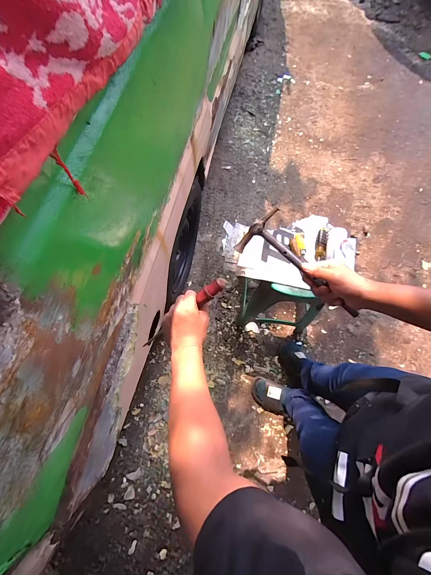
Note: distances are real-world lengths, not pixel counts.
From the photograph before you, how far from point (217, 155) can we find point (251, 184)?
27.8 cm

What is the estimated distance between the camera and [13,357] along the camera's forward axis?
0.253 metres

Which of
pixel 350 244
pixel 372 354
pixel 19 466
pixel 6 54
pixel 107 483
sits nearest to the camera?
pixel 6 54

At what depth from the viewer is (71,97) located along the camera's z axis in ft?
0.810

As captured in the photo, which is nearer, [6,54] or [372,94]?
[6,54]

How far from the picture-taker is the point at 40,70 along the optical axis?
0.723 ft

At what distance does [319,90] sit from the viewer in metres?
1.788

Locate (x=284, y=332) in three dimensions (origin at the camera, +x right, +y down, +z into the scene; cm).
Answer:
(34.0, 22.0, 135.7)

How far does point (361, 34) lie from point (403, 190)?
1251 millimetres

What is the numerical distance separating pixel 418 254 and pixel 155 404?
1511mm

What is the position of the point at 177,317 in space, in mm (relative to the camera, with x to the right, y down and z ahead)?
(-68, 54, 494)

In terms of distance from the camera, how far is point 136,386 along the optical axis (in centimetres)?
123.0

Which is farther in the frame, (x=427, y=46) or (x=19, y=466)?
(x=427, y=46)

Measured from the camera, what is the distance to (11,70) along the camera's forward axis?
7.78 inches

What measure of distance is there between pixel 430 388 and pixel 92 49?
65.3cm

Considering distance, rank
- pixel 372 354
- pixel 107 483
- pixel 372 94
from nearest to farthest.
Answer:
1. pixel 107 483
2. pixel 372 354
3. pixel 372 94

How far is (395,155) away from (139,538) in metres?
2.277

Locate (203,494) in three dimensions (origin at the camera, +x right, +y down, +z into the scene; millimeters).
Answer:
(-11, 198, 264)

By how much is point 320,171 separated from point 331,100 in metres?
0.560

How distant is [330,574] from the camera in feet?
0.591

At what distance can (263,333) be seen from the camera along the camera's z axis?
1.352m

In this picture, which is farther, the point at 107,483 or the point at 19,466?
the point at 107,483

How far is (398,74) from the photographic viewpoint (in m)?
1.797
